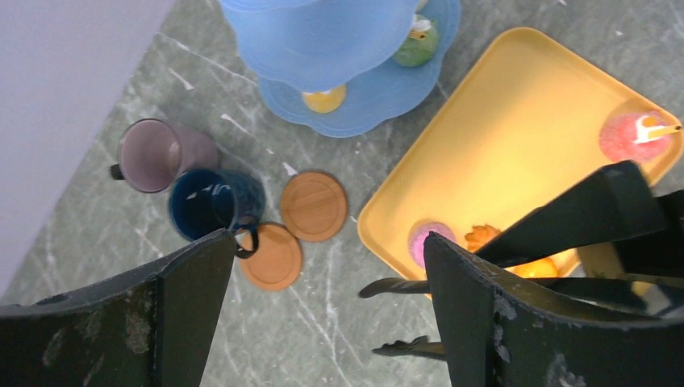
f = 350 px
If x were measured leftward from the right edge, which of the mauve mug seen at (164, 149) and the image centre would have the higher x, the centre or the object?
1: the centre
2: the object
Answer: 2
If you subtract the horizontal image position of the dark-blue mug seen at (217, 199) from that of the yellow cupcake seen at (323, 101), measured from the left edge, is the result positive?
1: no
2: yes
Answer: 2
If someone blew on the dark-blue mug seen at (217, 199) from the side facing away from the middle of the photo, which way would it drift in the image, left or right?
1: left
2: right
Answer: 2
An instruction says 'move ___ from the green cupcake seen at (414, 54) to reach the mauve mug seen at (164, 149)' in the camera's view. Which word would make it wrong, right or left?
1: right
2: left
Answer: 1
